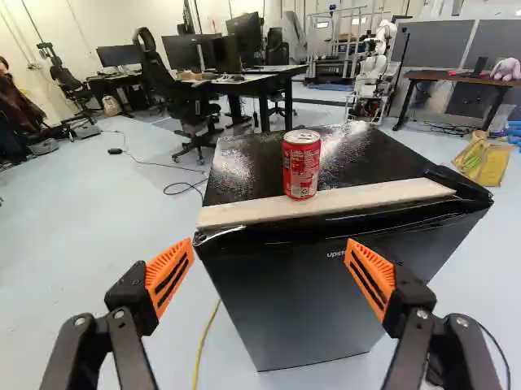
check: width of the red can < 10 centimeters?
Yes
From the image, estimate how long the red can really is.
About 11.1 centimeters
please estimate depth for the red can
About 26.8 centimeters
